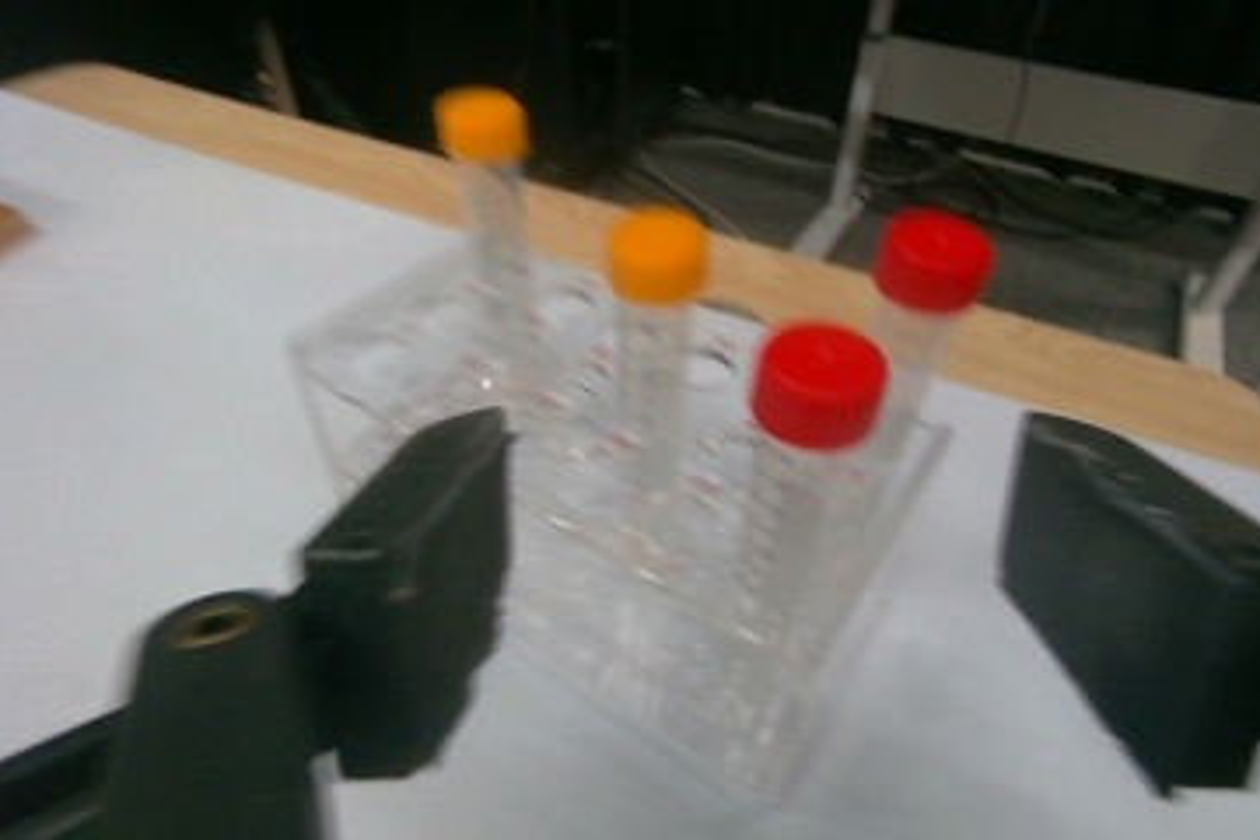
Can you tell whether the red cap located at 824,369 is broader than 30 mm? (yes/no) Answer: No.
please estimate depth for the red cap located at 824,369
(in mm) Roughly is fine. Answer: 115
